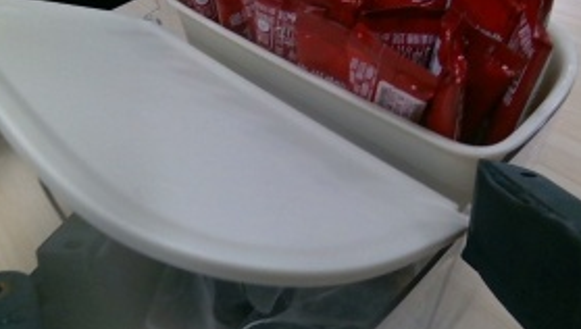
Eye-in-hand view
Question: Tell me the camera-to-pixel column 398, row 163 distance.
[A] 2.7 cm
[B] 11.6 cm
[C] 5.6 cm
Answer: [B] 11.6 cm

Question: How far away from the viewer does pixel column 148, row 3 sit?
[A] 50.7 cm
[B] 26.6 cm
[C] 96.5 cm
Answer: [A] 50.7 cm

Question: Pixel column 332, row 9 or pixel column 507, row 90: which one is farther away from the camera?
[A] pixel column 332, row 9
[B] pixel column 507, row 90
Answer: [A] pixel column 332, row 9

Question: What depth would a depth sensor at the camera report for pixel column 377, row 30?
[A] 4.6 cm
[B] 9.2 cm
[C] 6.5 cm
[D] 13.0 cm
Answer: [D] 13.0 cm

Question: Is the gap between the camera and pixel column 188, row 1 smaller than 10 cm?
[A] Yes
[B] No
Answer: [B] No

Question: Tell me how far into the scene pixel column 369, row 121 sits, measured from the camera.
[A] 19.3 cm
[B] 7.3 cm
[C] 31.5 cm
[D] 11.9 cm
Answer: [D] 11.9 cm

